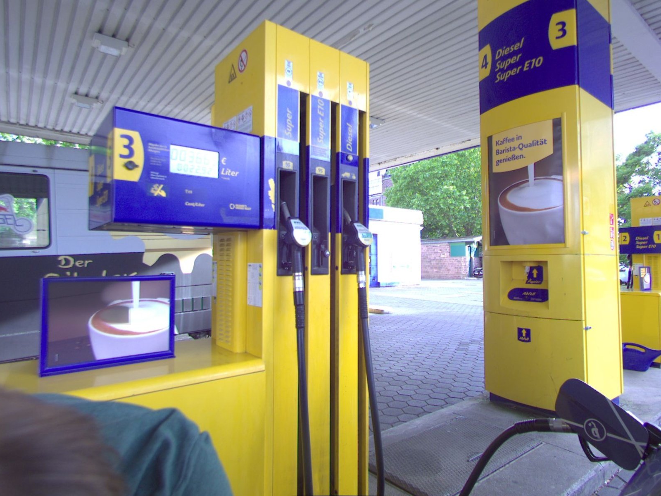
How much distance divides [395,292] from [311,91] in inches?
755

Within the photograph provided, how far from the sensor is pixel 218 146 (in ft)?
5.05

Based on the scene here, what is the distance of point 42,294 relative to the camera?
436 centimetres

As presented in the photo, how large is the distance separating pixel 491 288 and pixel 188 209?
3169 mm

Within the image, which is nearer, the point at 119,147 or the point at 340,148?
the point at 119,147

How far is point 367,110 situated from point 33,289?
428 centimetres

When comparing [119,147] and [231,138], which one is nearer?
[119,147]

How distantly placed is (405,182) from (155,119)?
1522 inches

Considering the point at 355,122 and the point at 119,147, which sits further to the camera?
the point at 355,122

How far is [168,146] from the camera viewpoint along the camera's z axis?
3.99ft

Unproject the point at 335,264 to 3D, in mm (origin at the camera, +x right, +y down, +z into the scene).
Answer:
(136, 434, 10960)

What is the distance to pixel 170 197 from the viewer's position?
123cm

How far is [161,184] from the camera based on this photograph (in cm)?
121

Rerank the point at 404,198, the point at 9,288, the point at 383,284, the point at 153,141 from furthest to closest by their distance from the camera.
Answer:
1. the point at 404,198
2. the point at 383,284
3. the point at 9,288
4. the point at 153,141

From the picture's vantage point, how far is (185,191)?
4.14 ft

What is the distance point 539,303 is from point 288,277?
37.2 feet

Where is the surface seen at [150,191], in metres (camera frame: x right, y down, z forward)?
(-0.61, -0.18, 1.40)

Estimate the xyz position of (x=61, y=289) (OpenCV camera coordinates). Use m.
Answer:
(-2.89, 0.42, 4.49)

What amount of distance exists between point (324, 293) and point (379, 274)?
1336cm

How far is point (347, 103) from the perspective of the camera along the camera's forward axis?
1.63 metres

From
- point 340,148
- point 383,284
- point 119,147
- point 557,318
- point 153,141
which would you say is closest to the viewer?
point 119,147

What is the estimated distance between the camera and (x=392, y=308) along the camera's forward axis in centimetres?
1226

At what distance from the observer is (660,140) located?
21.7 meters
